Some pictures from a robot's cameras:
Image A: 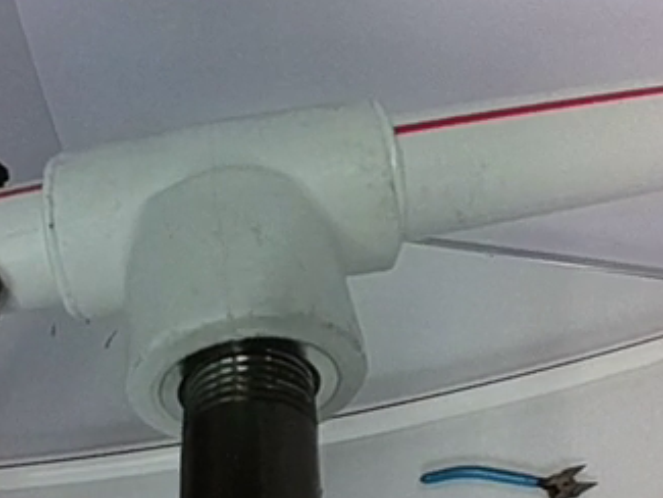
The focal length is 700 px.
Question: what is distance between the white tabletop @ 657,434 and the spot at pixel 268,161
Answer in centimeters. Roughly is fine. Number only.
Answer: 50

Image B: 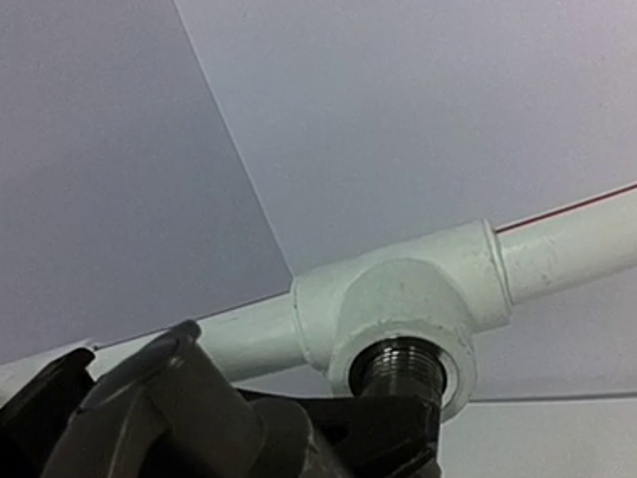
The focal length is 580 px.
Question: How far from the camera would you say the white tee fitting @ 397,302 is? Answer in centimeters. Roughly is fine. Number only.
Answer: 14

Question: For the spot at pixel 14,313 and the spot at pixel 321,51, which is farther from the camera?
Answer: spot at pixel 321,51

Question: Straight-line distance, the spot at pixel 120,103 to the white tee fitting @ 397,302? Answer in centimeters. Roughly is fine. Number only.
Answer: 57

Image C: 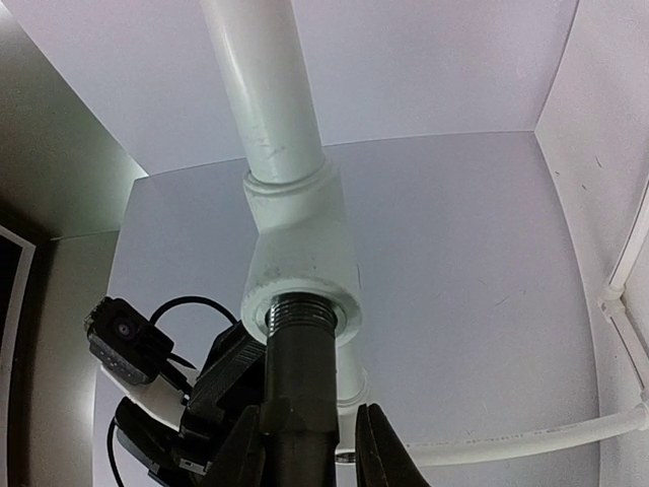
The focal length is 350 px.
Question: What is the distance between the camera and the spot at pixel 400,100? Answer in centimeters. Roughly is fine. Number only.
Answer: 60

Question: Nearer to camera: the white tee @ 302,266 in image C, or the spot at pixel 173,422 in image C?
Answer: white tee @ 302,266 in image C

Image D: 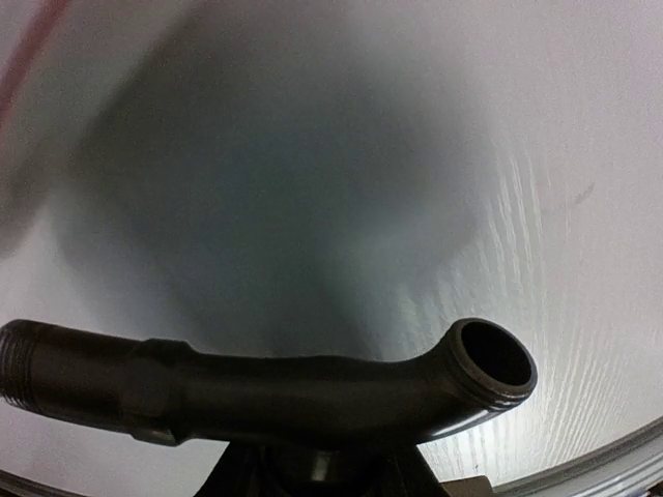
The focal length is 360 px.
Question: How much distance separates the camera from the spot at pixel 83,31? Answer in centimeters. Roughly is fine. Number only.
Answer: 6

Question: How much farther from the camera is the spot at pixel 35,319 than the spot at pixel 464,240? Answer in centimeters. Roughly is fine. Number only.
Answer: 2

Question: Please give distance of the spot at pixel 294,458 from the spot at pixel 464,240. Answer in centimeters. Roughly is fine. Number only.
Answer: 6

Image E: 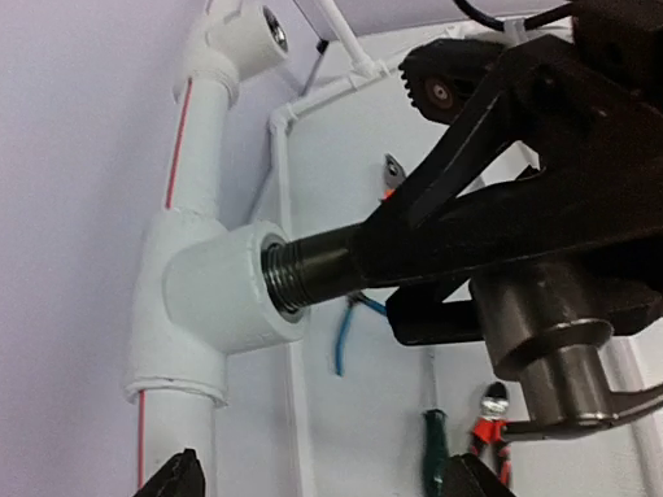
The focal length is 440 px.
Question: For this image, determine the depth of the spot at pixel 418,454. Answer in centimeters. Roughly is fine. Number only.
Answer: 44

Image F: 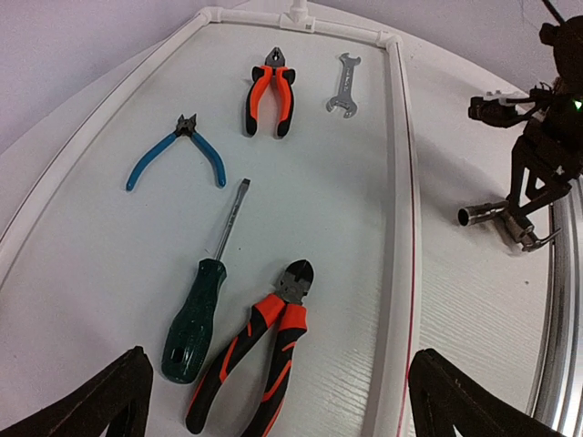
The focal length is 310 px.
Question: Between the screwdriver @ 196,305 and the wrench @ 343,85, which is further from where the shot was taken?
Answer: wrench

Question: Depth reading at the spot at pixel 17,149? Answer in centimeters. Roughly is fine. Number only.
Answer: 33

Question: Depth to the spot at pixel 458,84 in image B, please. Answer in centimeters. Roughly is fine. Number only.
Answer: 58

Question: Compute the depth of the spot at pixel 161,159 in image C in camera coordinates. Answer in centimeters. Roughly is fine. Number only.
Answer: 76

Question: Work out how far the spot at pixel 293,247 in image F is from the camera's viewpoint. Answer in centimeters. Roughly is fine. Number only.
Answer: 27

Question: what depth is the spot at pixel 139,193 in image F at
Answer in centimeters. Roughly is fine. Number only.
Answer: 29

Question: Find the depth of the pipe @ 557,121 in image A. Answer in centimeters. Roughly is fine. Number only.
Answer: 13

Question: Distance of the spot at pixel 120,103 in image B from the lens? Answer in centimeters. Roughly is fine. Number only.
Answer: 62

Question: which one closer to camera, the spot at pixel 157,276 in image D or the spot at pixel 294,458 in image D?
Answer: spot at pixel 294,458 in image D

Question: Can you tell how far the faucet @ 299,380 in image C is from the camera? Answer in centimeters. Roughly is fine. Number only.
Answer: 8

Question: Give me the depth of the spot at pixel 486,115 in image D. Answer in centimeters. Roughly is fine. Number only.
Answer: 6

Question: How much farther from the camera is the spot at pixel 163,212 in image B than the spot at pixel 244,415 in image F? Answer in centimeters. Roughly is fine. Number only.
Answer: 47

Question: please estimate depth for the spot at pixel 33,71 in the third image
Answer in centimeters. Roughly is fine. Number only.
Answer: 52

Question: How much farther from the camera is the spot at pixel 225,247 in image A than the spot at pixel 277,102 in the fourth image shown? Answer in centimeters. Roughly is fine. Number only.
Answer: 4

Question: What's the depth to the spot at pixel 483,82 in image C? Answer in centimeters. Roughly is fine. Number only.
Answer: 54

